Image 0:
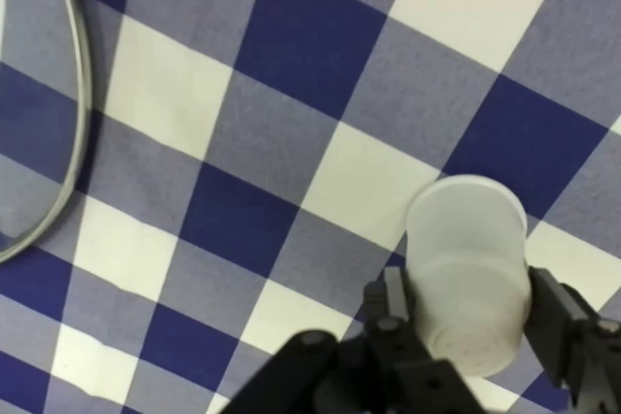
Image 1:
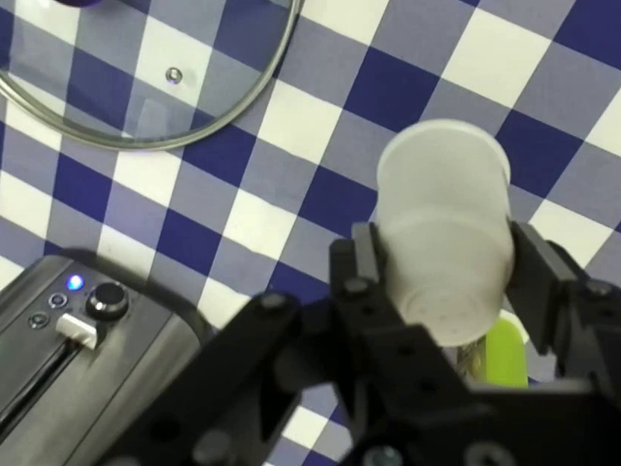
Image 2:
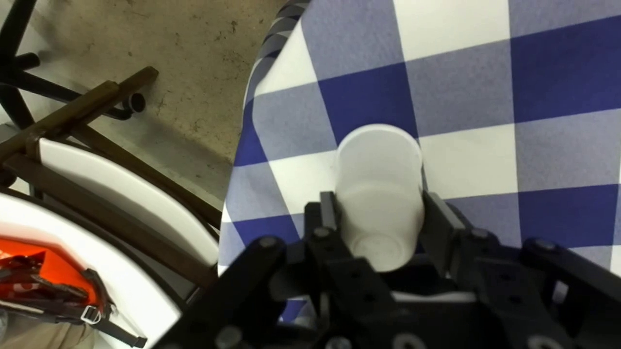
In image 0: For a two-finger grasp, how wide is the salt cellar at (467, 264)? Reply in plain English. The salt cellar at (467, 264) is roughly 0.037 m across.
